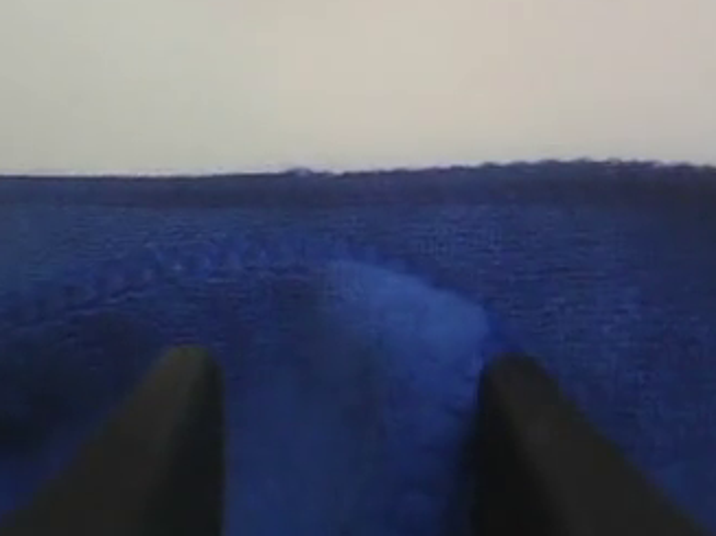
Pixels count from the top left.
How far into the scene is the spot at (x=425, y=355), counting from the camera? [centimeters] The depth is 12.9 cm.
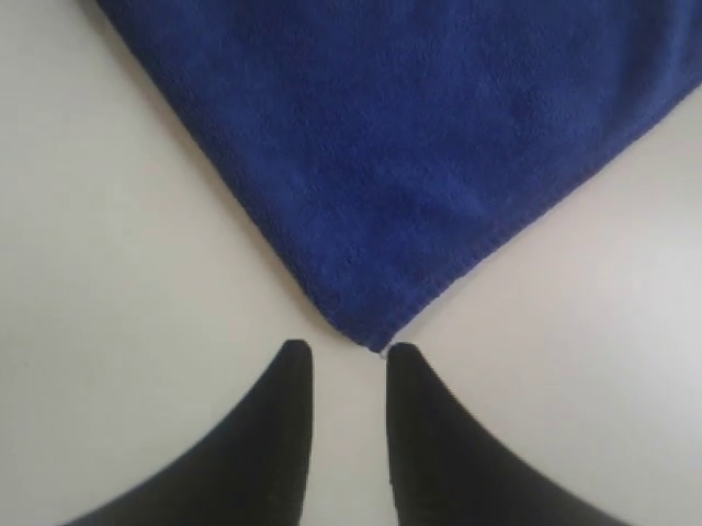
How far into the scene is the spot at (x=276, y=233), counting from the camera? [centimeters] The depth is 19.4 cm.
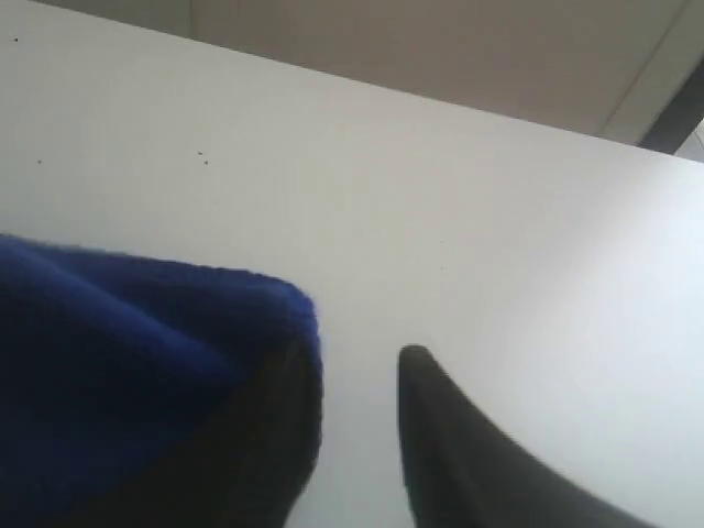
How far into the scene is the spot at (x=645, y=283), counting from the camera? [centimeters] The depth is 22.4 cm.
